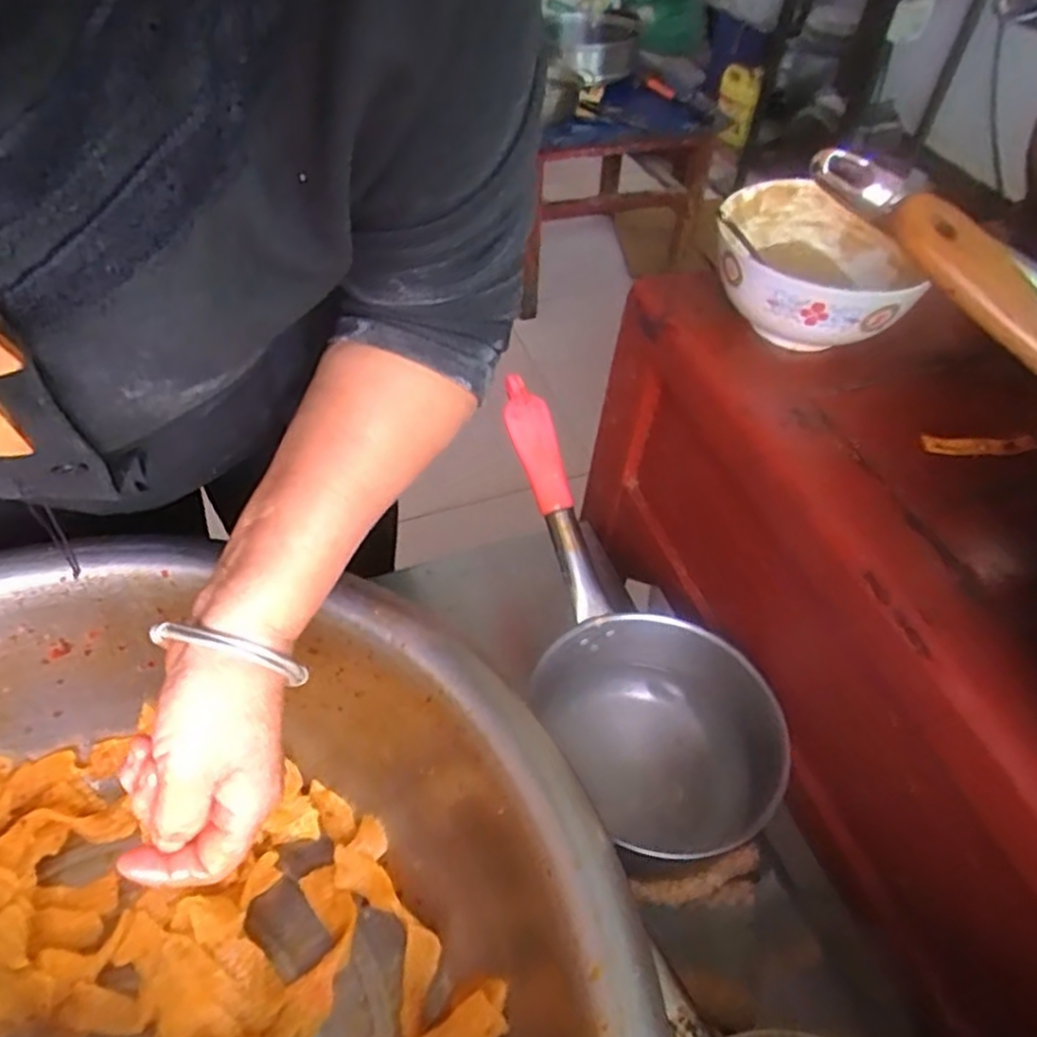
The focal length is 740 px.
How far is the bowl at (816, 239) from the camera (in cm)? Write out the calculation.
Edge pixels: (738, 190), (867, 339)
True size ≈ 12.4 cm
Size in the image = √((867 - 738)² + (339 - 190)²) = 197 px
Distance from the camera = focal length · true size / size in the image = 740 · 12.4 / 197 = 46.6 cm
